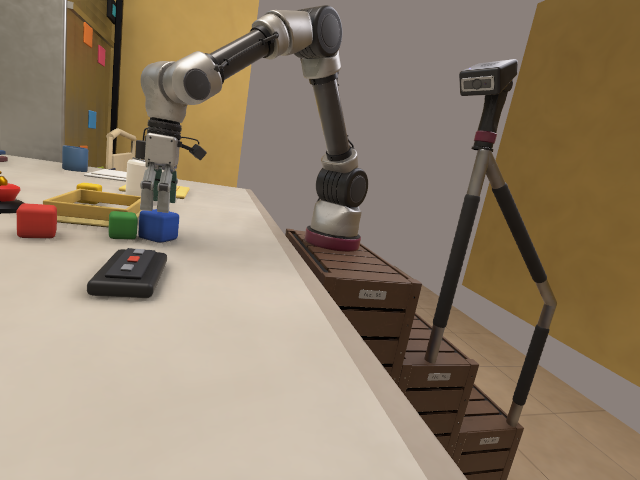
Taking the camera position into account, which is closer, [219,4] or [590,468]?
[590,468]

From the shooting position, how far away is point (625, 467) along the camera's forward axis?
1.641 metres

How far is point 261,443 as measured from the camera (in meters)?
0.280

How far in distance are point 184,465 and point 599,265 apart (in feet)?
11.090

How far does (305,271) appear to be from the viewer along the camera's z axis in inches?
28.68

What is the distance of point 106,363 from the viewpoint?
0.342 m

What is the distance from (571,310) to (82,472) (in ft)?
11.572

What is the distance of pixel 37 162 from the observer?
1.621 metres

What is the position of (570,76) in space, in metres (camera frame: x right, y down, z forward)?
(2.208, -1.441, 3.163)

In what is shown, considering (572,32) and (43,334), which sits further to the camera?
(572,32)

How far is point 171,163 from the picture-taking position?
714mm

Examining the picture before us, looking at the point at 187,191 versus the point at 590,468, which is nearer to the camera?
the point at 187,191

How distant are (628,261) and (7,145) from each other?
3.919m

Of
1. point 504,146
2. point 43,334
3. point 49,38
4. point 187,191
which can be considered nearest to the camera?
point 43,334

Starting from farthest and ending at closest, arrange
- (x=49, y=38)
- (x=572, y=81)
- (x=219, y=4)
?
(x=572, y=81), (x=219, y=4), (x=49, y=38)

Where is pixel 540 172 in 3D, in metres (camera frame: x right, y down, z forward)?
(2.061, -0.631, 3.354)

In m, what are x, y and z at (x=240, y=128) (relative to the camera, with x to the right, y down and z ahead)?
(-0.652, -0.915, 2.944)

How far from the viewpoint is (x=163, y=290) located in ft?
1.717

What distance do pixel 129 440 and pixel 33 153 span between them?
2.142 m

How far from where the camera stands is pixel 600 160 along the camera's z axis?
9.330ft

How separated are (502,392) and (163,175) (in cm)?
218.7

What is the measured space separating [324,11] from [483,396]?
132.8 cm

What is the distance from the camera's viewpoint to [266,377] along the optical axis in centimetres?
36.3
